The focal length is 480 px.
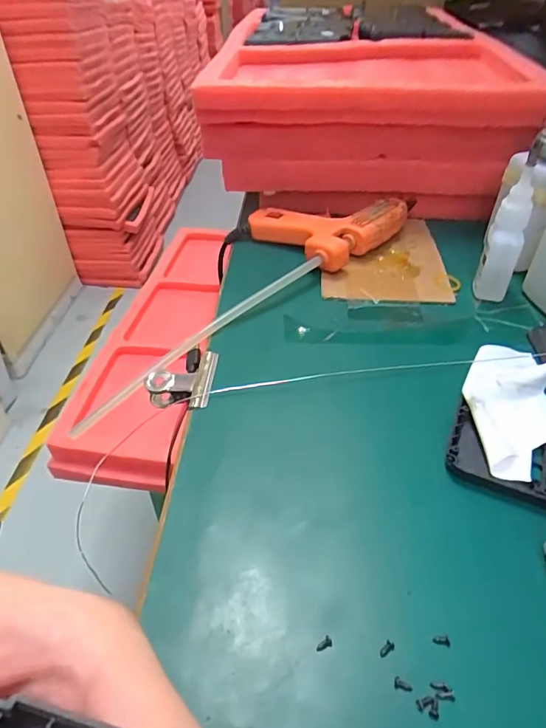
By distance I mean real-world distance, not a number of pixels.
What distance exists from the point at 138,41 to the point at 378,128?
2.066 m

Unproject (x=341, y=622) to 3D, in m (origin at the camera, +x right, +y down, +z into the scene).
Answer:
(0.028, 0.107, 0.202)

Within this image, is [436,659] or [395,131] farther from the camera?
[395,131]

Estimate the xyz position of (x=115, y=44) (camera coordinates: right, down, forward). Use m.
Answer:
(-0.559, -1.132, 1.719)

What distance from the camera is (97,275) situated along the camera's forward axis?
1.755 metres

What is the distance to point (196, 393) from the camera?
0.301m

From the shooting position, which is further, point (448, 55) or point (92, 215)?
point (92, 215)

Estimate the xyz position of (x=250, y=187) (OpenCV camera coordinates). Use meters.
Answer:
(-0.022, -0.173, 0.476)

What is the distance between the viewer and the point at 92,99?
145.9cm

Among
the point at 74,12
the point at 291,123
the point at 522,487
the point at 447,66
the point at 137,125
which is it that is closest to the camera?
the point at 522,487

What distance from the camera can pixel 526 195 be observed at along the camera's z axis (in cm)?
32.9

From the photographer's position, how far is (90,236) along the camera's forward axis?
65.75 inches

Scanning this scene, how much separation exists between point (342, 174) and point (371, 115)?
0.196ft

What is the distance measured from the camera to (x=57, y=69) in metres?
1.421

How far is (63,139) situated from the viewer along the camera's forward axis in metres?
1.490

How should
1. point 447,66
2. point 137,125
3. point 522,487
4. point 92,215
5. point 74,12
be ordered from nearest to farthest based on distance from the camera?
point 522,487, point 447,66, point 74,12, point 92,215, point 137,125

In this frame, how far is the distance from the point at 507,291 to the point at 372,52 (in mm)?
343

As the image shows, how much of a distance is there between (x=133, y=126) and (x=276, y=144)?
1.623 m

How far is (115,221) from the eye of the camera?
5.397 feet

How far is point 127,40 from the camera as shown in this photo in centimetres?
184.6

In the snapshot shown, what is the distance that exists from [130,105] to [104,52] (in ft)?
0.942

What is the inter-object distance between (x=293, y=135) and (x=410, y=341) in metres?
0.221

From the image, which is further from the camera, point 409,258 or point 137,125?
point 137,125
